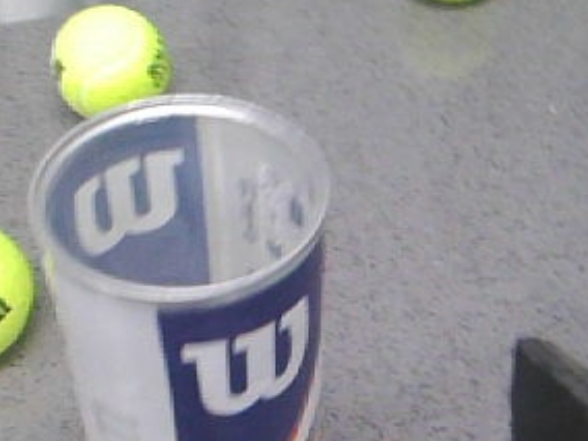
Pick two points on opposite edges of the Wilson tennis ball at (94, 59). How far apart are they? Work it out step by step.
Physical size ≈ 6.4 cm
Edge pixels: (52, 73), (161, 39)
Size in the image = √((161 − 52)² + (73 − 39)²) = 114 px
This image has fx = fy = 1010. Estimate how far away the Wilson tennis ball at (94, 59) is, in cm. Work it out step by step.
Distance from the camera = focal length × physical size ÷ size in the image = 1010 × 6.4 ÷ 114 = 56.7 cm
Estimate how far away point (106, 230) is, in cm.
26.9
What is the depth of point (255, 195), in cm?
27.2
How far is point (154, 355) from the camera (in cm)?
24.1
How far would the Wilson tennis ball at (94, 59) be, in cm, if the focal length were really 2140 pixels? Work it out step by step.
Distance from the camera = focal length × physical size ÷ size in the image = 2140 × 6.4 ÷ 114 = 120.1 cm
